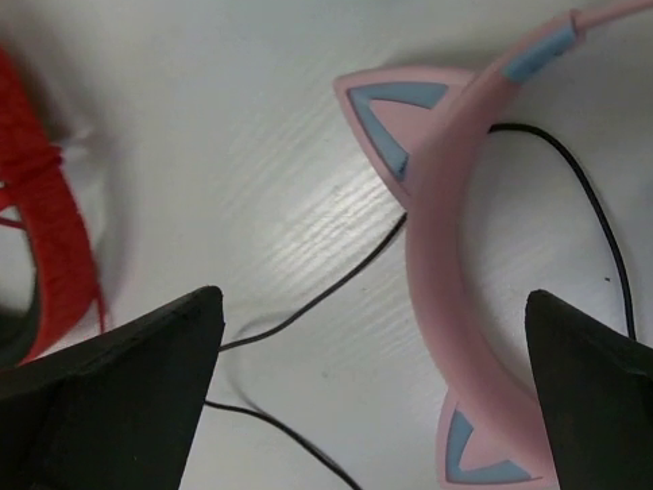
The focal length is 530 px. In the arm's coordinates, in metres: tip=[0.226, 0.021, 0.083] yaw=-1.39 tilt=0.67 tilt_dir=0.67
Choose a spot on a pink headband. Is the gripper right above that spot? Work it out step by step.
Pink headband: at (421, 120)
Where the gripper would land: (425, 251)
Gap right in the picture ≈ -0.002 m
Gap up in the picture ≈ 0.046 m
Picture right, in the arm's axes = (cos(yaw), sin(yaw)) = (cos(-1.39), sin(-1.39)) = (0.180, -0.984)
Picture up, in the arm's axes = (-sin(yaw), cos(yaw)) = (0.984, 0.180)
Move = gap right × picture right + gap up × picture up = -0.002 × (0.180, -0.984) + 0.046 × (0.984, 0.180) = (0.045, 0.010) m
Target = tip + move = (0.226, 0.021) + (0.045, 0.010) = (0.271, 0.031) m
Distance to move = √(0.045² + 0.010²) = 0.046 m
Lined up (within 0.02 m)? 0.046 ≥ 0.02, so no
